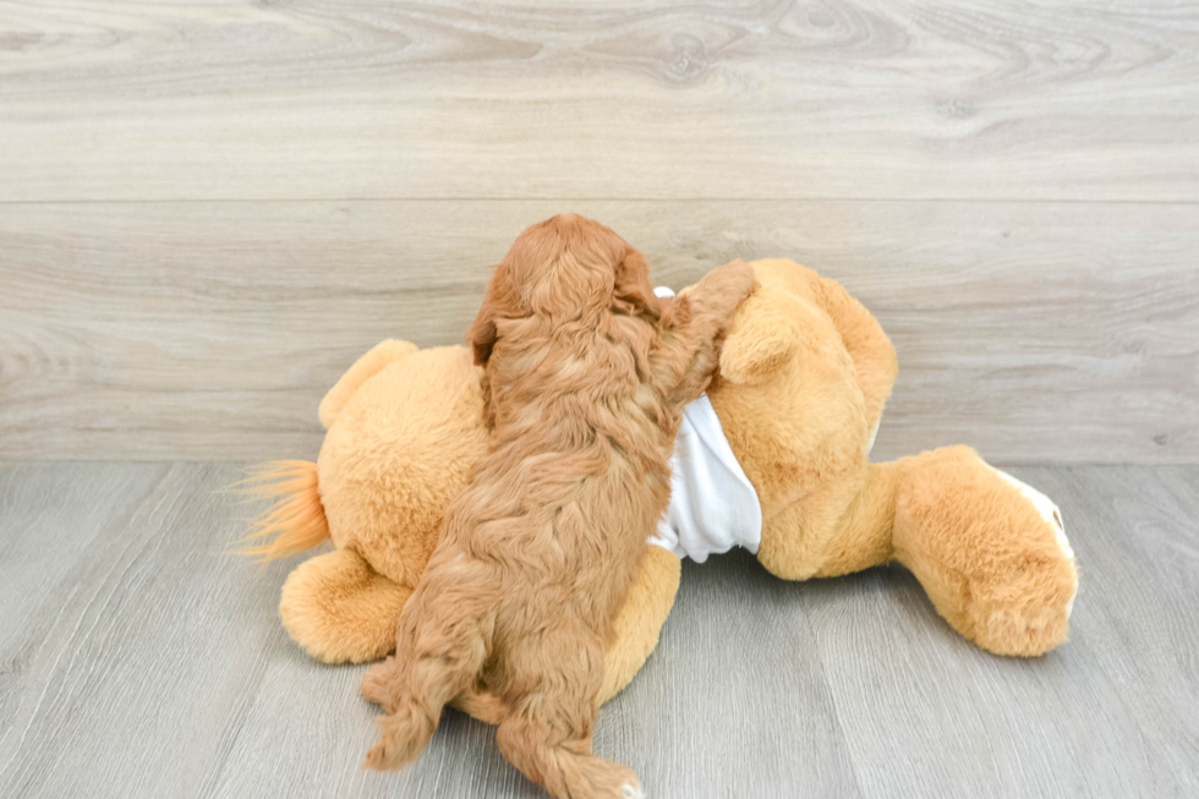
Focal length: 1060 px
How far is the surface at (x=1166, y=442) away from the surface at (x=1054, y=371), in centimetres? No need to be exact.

12

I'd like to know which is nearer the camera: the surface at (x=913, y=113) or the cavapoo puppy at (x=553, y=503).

cavapoo puppy at (x=553, y=503)

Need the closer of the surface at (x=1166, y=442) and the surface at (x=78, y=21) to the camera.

surface at (x=78, y=21)

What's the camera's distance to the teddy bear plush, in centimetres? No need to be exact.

64

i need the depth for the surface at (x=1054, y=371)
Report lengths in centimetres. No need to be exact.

81

